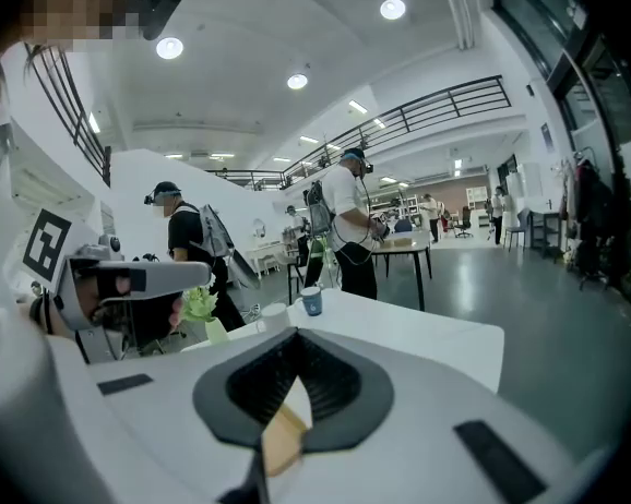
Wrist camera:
1. Does the spot at pixel (368, 321) or the spot at pixel (394, 286) sit farther from the camera?
spot at pixel (394, 286)
2. Distance of the spot at pixel (242, 126) from the lens (feet)? No need to be exact. Digits only.
13
3. Depth to the spot at pixel (305, 104), please. I need it in feet. No need to be exact. Digits only.
12
4. Estimate the distance from the camera to the spot at pixel (235, 206). I need it in feet. No need to be exact. Digits only.
12
5. Please tell me whether the spot at pixel (367, 118) or the spot at pixel (350, 360) is farther from the camera.
spot at pixel (367, 118)
6. Can you measure the spot at pixel (350, 360) to the spot at pixel (394, 286) (feet)? No need to be exact. Digits only.
8
7. The spot at pixel (305, 104) to the spot at pixel (242, 126), how far (feet)? No need to be exact. Digits only.
7
